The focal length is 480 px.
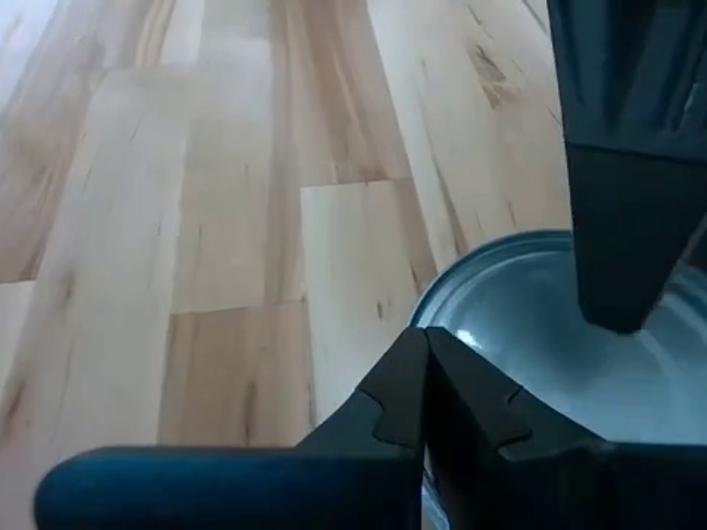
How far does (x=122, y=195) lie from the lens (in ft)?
0.471

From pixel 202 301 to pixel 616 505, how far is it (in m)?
0.109

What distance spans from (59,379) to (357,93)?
122 mm

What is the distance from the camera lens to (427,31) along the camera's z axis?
0.184m

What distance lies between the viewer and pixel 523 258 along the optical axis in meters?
0.124

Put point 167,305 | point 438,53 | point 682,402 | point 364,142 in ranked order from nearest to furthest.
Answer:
point 682,402
point 167,305
point 364,142
point 438,53

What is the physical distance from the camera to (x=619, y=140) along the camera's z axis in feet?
0.264

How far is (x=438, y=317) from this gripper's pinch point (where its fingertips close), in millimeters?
14

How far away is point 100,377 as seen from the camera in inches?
4.58

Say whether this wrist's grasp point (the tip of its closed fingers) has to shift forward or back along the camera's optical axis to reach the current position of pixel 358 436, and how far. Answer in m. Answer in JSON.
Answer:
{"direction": "back", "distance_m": 0.049}

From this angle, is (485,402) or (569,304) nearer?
(485,402)

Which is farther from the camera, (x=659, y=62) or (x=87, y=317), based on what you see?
(x=87, y=317)

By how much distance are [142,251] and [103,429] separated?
4.7cm

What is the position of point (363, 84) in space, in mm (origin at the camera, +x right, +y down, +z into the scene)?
(4, -64, 169)

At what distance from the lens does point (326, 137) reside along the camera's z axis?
15.6cm

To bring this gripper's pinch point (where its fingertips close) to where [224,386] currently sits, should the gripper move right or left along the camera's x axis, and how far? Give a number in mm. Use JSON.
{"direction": "left", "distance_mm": 48}

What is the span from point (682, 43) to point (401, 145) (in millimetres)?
91

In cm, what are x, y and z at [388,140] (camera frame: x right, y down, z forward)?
(1.1, -4.0, 15.5)

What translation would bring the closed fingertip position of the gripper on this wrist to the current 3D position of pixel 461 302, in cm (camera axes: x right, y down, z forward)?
(1.0, -1.0, 1.2)

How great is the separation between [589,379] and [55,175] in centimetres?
15.9

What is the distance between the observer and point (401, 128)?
0.158 meters

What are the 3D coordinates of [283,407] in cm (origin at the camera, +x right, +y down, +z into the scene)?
(-1.6, 3.3, 11.3)

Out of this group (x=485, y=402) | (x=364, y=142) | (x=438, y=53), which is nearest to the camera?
(x=485, y=402)

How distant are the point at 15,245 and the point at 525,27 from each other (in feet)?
0.628

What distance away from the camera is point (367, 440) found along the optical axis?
0.191 ft

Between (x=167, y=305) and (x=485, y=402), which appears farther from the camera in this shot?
(x=167, y=305)

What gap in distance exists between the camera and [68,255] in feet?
0.438
